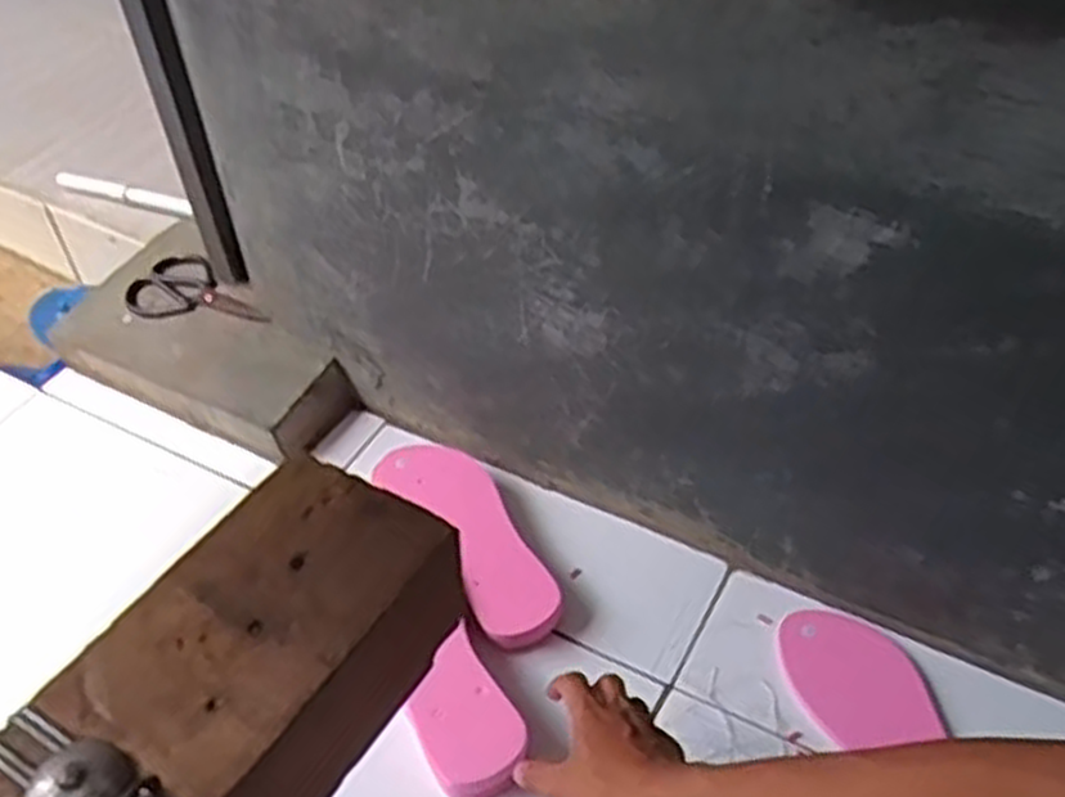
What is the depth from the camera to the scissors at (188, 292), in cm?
115.9
